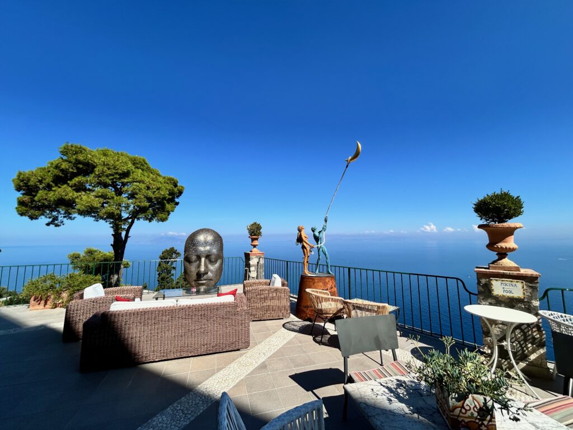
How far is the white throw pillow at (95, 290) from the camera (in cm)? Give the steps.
Opposite edges: (83, 293), (104, 289)
Physical span ≈ 37.1 cm
Span in pixels = √((104 − 83)² + (293 − 289)²) = 21 px
Focal length ≈ 230 px
Depth = focal length × physical span ÷ span in pixels = 230 × 37.1 ÷ 21 = 406.3 cm
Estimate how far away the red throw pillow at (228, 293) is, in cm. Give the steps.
Opposite edges: (217, 296), (237, 291)
Physical span ≈ 33.5 cm
Span in pixels = √((237 − 217)² + (296 − 291)²) = 21 px
Depth = focal length × physical span ÷ span in pixels = 230 × 33.5 ÷ 21 = 366.9 cm
